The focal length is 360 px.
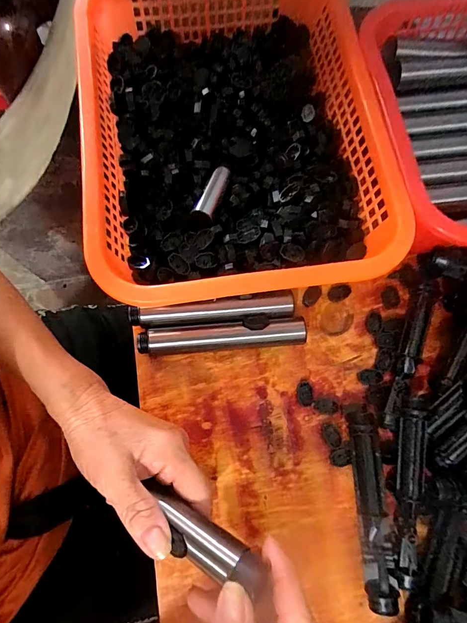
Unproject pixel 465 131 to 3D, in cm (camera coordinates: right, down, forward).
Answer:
(21.9, -17.0, 35.3)

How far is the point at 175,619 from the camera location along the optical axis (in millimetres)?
273

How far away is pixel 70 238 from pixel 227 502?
0.748 m

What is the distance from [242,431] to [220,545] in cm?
11.0

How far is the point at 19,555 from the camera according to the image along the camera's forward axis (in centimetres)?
29.4

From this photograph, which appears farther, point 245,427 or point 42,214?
point 42,214

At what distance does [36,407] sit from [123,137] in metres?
0.261

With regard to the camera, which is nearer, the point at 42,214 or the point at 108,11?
the point at 108,11

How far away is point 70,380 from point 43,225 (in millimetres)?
653

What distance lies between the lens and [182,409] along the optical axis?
0.321m

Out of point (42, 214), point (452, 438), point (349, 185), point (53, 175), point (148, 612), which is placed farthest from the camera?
point (42, 214)

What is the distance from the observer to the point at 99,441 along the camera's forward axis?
23.6 centimetres

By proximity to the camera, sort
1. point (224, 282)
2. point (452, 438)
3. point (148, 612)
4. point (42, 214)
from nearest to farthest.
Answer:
point (224, 282)
point (452, 438)
point (148, 612)
point (42, 214)

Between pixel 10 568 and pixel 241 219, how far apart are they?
36.5 cm

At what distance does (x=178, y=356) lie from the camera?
1.089 feet

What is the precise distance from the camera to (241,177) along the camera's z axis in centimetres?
35.4

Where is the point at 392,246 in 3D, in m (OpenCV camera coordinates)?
(0.117, -0.047, 0.271)

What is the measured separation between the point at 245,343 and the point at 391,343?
0.137 m

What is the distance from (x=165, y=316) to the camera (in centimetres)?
32.5

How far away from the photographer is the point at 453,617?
10.11 inches

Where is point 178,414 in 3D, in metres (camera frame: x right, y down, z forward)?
(-0.050, 0.093, 0.319)

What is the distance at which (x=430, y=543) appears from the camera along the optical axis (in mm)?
294
